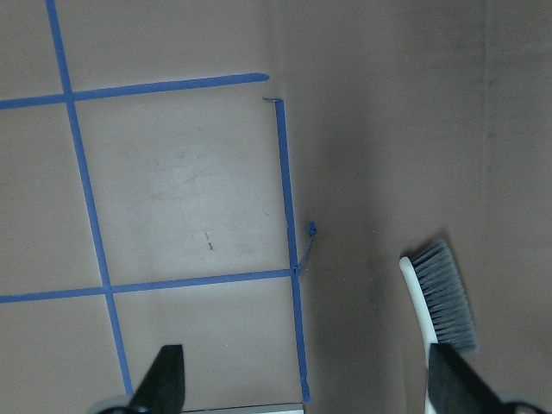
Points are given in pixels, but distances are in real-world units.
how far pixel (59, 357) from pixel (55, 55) 38.6 centimetres.
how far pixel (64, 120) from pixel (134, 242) 16.6 centimetres.
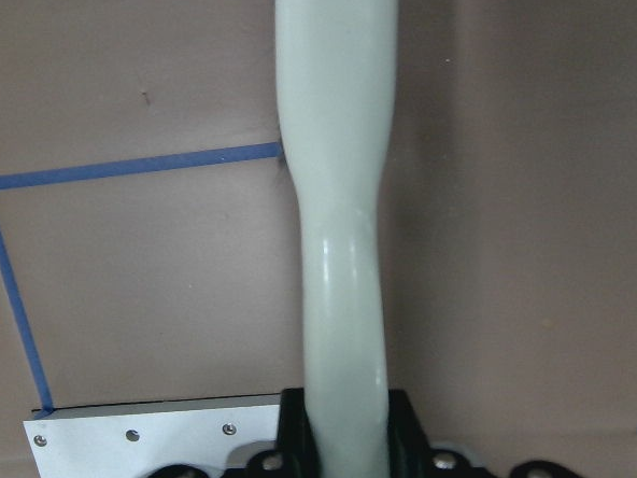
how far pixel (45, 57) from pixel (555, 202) 36.5 centimetres.
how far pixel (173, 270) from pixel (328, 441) 26.4 centimetres.
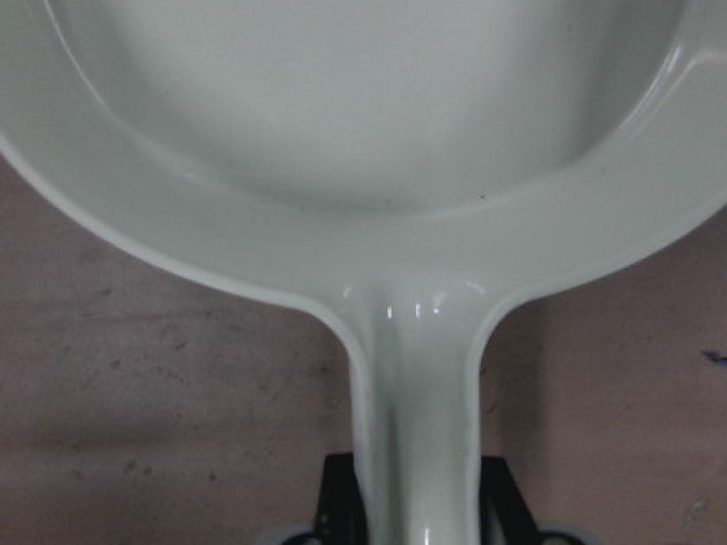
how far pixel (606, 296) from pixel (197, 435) 15.1 centimetres.
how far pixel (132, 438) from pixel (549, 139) 17.4 centimetres.
